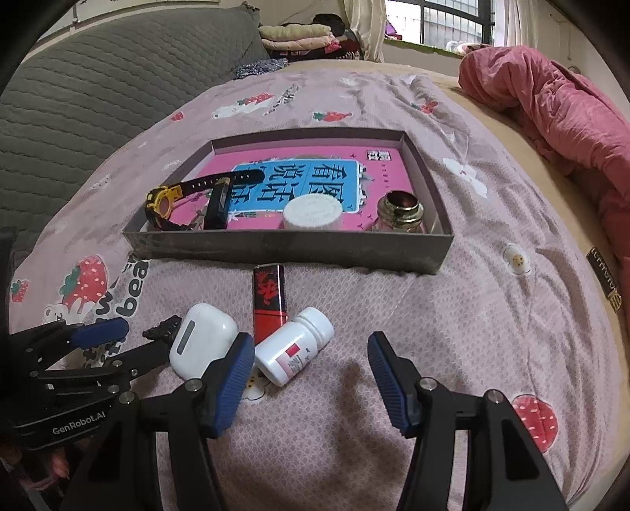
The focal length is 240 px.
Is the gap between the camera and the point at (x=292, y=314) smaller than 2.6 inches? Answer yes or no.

No

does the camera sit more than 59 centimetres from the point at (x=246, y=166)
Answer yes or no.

No

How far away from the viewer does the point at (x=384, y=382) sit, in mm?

90 millimetres

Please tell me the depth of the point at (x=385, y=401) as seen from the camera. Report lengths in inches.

3.4 inches

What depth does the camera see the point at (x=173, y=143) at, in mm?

392 millimetres

